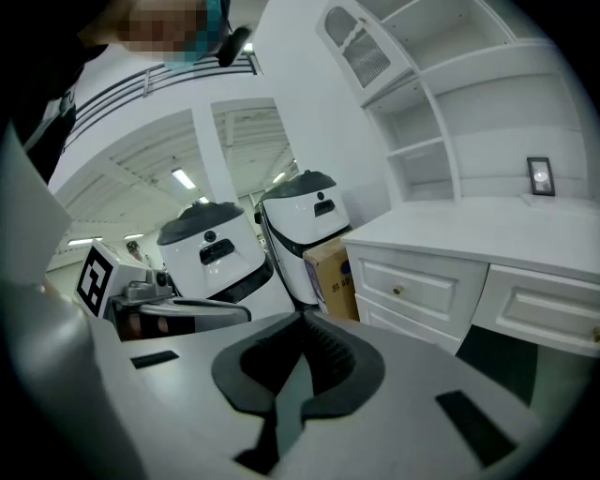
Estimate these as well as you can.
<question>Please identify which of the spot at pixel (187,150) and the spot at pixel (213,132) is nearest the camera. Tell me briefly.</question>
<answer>Closer: the spot at pixel (213,132)</answer>
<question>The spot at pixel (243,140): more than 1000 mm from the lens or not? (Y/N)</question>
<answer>Y.</answer>
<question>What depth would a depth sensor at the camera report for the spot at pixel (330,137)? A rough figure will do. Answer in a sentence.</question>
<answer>The depth is 1075 mm.</answer>
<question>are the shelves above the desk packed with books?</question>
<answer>no, the shelves look empty.</answer>
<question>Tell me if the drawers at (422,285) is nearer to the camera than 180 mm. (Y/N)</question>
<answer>N.</answer>
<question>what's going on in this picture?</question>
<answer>a fisheye view over a dark gripper shows two white robot-like machines with dark tops, a cardboard box and a white desk with shelves, with a person leaning in at the top left.</answer>
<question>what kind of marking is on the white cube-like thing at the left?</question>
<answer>it has a black and white square marker pattern, like a fiducial tag.</answer>
